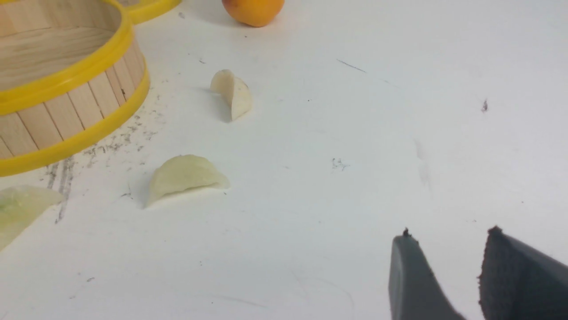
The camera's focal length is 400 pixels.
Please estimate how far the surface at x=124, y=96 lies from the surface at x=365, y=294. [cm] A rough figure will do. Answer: Approximately 27 cm.
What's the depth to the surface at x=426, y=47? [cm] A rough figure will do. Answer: Its depth is about 44 cm.
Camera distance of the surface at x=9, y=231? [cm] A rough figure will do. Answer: Its depth is about 27 cm.
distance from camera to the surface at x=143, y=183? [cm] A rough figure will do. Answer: Estimated at 31 cm.
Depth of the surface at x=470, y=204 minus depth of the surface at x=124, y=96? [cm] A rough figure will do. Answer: My estimate is -9 cm.
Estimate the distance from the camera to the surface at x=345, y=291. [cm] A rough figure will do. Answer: Around 24 cm.
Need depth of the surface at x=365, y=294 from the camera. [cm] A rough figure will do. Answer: Approximately 24 cm.
